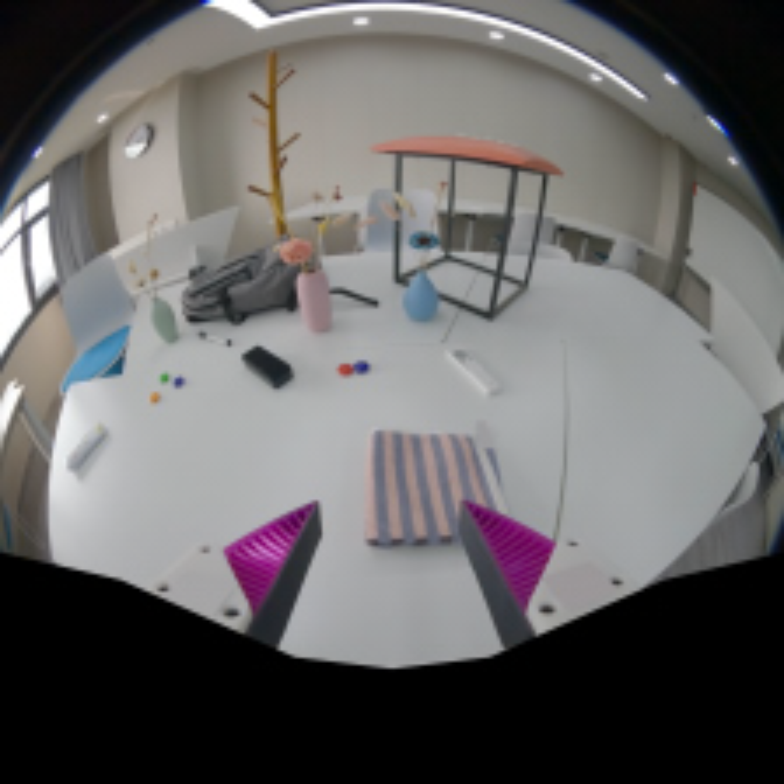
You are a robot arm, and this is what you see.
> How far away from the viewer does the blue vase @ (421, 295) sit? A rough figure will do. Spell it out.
Seventy-one centimetres
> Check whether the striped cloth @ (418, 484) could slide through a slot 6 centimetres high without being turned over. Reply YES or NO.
YES
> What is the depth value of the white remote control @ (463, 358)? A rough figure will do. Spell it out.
Sixty-four centimetres
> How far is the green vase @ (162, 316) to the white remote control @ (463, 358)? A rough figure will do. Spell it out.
Eighty-one centimetres
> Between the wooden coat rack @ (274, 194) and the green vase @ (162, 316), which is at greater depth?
The wooden coat rack
